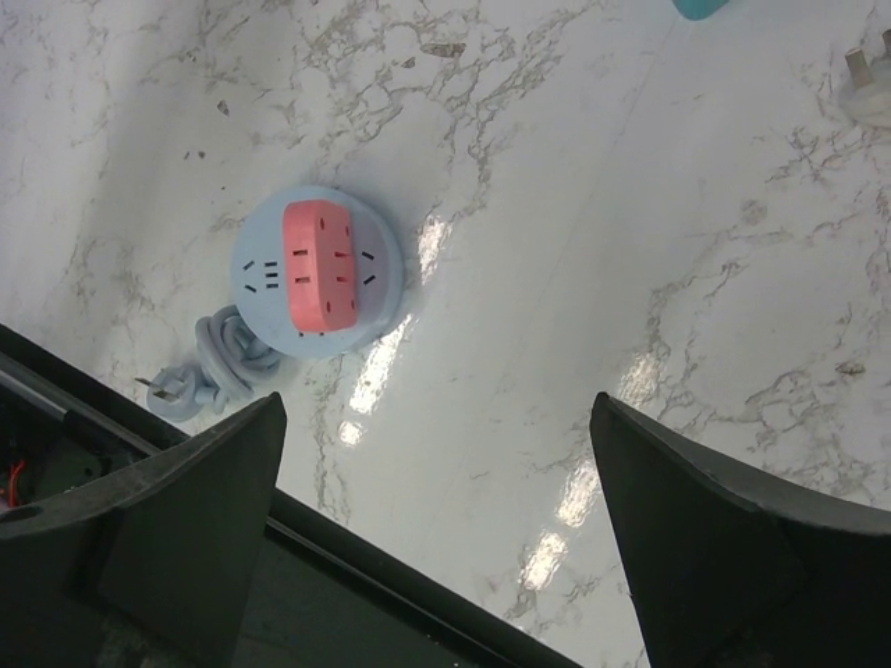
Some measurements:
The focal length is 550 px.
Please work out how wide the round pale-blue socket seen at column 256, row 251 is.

The breadth of the round pale-blue socket seen at column 256, row 251 is about 104 millimetres.

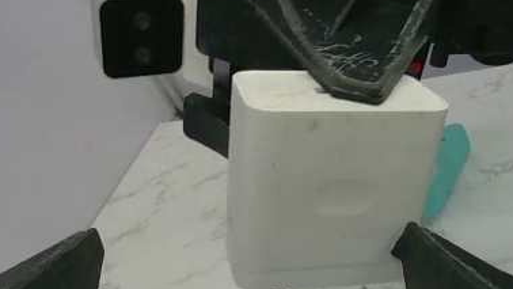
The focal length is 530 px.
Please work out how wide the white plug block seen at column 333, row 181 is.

The breadth of the white plug block seen at column 333, row 181 is about 55 millimetres.

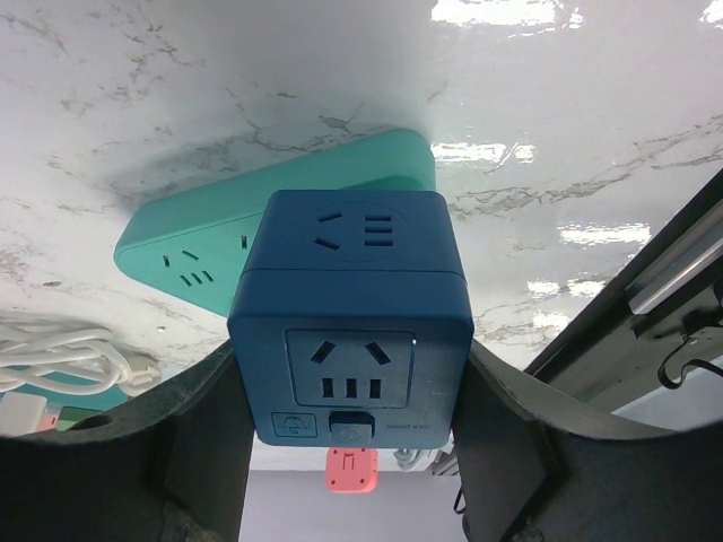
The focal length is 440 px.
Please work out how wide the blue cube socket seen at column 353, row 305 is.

The breadth of the blue cube socket seen at column 353, row 305 is about 56 millimetres.

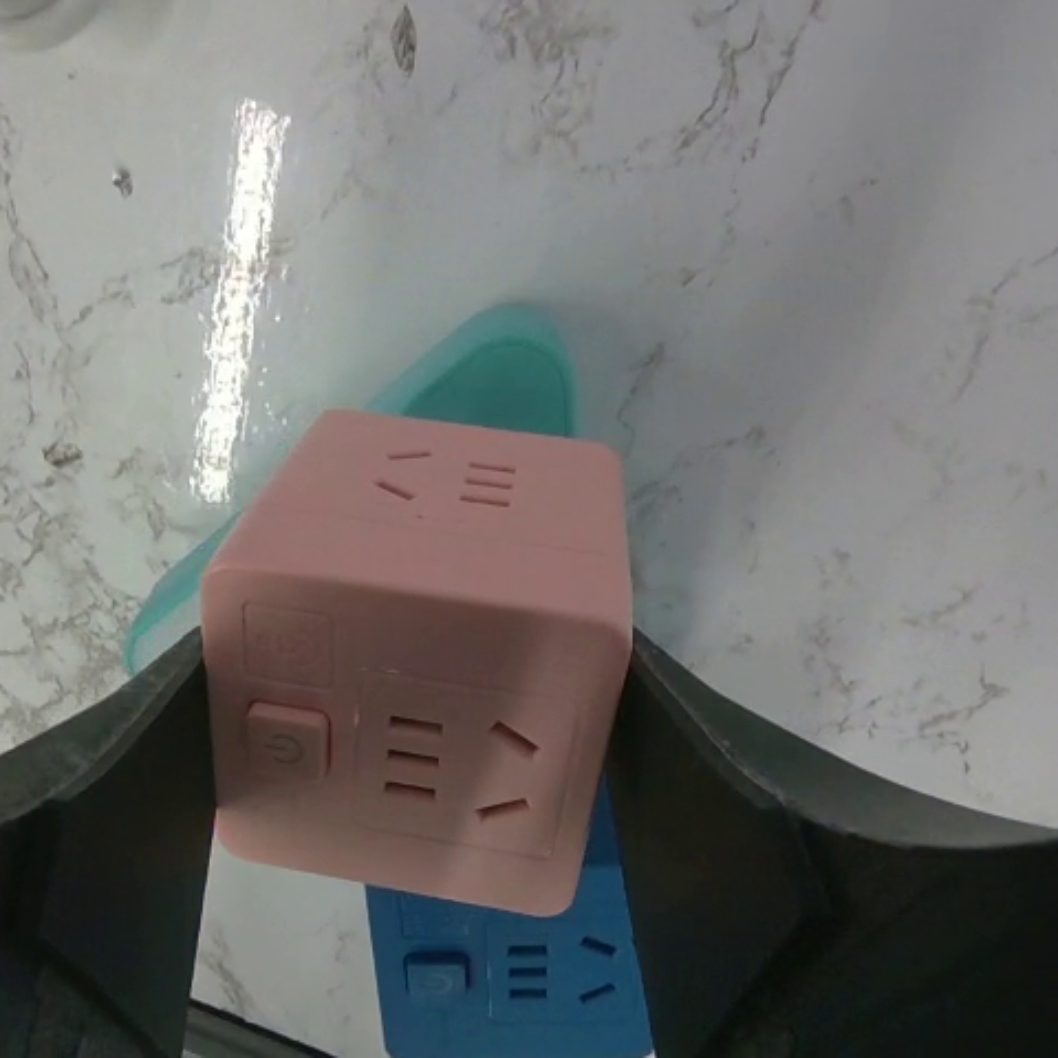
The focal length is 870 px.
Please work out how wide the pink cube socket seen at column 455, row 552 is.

The breadth of the pink cube socket seen at column 455, row 552 is about 58 millimetres.

